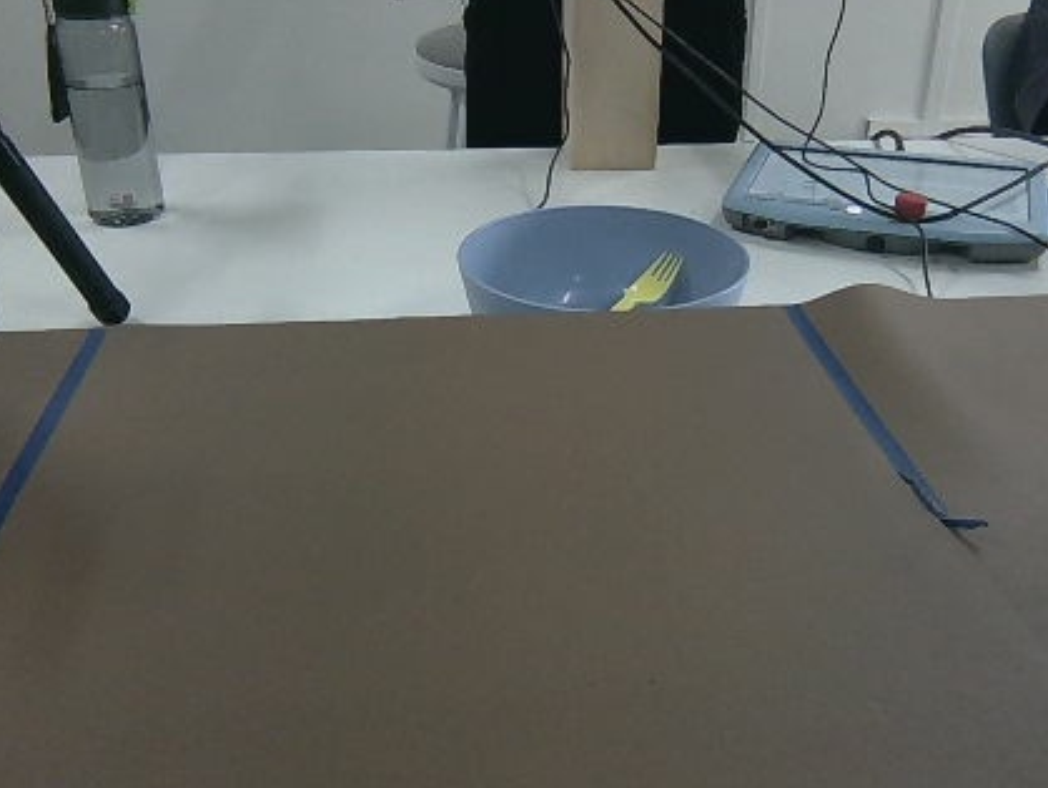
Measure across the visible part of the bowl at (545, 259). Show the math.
True span ≈ 19.4 cm
Edges: (459, 262), (745, 253)
Span in pixels = √((745 - 459)² + (262 - 253)²) = 286 px
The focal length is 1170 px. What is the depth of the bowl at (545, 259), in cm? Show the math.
Depth = focal length × true span / span in pixels = 1170 × 19.4 / 286 = 79.4 cm
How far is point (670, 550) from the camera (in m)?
0.481
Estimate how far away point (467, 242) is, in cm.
78.2
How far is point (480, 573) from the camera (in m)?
0.464
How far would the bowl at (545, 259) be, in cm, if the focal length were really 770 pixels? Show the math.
Depth = focal length × true span / span in pixels = 770 × 19.4 / 286 = 52.2 cm
